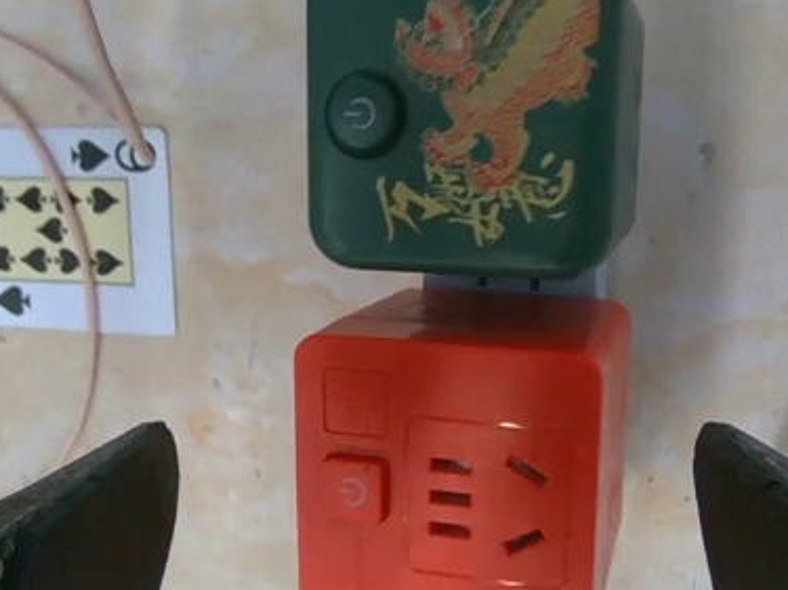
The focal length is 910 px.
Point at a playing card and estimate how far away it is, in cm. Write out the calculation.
Position in the image: (11, 269)
Edge pixels: (50, 129), (50, 328)
Size in the image = 328 - 129 = 199 px
True size ~ 6.3 cm
Distance from the camera = focal length * true size / size in the image = 910 * 6.3 / 199 = 28.8 cm
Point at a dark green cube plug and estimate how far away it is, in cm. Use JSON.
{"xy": [475, 47], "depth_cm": 15.4}
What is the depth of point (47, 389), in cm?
29.5
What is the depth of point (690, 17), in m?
0.225
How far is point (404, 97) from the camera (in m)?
0.158
